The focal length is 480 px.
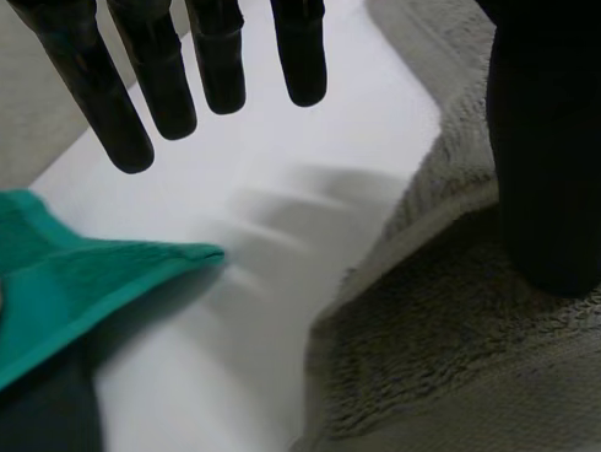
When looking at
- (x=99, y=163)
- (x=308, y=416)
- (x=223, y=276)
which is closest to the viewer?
(x=308, y=416)

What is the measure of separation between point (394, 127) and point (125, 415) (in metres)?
0.161

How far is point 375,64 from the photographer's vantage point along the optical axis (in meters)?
0.263

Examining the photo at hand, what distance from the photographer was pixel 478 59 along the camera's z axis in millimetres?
217

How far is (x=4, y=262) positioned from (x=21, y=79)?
0.354 meters

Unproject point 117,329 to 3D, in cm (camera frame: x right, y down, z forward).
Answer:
(-8.3, 4.7, 21.7)

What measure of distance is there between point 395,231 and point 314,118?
0.372 feet

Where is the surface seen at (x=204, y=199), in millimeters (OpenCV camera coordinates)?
(-53, -14, 265)

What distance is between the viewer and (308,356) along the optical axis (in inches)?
5.98

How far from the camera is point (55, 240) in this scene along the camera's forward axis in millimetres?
304

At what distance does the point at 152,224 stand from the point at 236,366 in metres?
0.140

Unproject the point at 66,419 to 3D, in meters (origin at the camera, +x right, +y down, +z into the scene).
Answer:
(-0.088, 0.073, 0.178)

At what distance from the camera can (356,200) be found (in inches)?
7.62

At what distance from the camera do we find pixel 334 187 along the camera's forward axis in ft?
0.677

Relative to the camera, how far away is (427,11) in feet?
0.893

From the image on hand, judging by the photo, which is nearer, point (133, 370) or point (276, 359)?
point (276, 359)

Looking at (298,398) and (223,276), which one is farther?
(223,276)

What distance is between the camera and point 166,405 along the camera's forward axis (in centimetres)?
16.9

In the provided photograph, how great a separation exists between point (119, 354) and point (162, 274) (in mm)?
40

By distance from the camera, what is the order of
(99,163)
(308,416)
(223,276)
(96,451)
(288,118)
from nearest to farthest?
(308,416) < (96,451) < (223,276) < (288,118) < (99,163)

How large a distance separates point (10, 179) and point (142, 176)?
30.6cm

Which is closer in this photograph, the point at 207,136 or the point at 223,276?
the point at 223,276

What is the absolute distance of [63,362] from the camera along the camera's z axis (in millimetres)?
197
